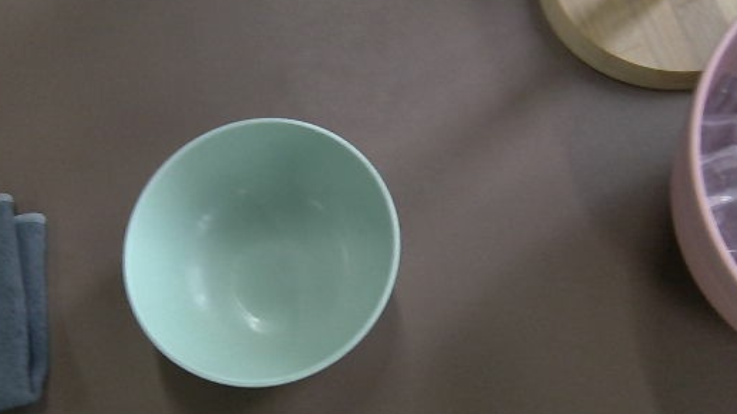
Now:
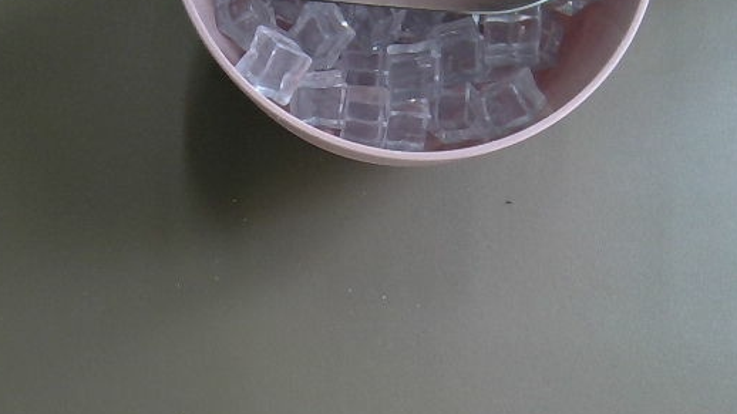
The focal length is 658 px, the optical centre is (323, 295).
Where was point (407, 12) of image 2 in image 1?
out of view
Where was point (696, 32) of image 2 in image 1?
out of view
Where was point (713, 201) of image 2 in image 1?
out of view
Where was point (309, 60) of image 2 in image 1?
out of view
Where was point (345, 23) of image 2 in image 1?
out of view
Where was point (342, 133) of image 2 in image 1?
out of view
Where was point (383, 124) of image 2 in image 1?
out of view
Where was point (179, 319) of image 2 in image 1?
out of view
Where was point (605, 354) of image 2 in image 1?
out of view
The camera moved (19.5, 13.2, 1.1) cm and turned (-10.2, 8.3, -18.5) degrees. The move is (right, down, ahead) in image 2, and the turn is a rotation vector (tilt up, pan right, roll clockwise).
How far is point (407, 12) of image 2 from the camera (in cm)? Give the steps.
Same point in image 1: out of view, so can't triangulate
Estimated depth: about 29.3 cm
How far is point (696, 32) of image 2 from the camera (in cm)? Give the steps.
Same point in image 1: out of view, so can't triangulate
Estimated depth: about 36.3 cm
